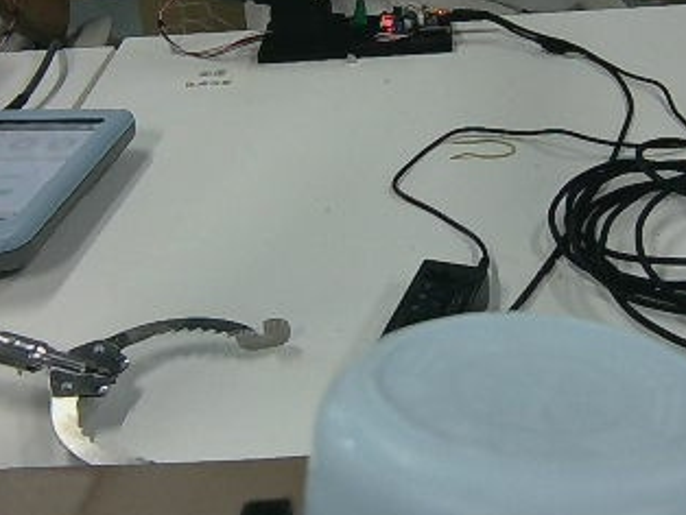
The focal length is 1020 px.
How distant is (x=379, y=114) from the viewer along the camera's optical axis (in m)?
0.91

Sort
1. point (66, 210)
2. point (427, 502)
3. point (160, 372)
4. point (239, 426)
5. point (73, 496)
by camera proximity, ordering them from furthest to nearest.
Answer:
point (66, 210), point (160, 372), point (239, 426), point (73, 496), point (427, 502)

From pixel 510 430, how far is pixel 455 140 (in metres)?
0.75

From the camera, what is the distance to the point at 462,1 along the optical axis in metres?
1.27

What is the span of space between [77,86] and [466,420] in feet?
3.15

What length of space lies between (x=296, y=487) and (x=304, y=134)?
47.6 cm

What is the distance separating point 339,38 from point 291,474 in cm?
63.3

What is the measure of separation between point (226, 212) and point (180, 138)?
138 mm

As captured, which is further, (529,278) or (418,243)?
(418,243)

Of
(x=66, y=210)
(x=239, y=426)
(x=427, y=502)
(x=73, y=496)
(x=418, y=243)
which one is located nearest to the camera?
(x=427, y=502)

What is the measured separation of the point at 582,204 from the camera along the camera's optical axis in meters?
0.73

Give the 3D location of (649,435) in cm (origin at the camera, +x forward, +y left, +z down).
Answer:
(12.0, -3.7, 2.1)

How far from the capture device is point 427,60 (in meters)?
0.99

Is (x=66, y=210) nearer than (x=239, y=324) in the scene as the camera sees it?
No

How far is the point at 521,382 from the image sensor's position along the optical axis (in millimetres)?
130

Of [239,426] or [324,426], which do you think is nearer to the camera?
[324,426]

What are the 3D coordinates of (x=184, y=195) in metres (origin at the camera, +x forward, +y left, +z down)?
(0.829, 0.126, -0.051)

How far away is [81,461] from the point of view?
1.958 ft

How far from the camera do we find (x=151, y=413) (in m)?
0.63

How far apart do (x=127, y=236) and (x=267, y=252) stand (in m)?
0.11

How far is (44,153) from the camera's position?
2.766ft

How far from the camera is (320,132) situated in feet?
2.93

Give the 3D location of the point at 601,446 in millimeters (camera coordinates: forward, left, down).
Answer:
(117, -30, 22)
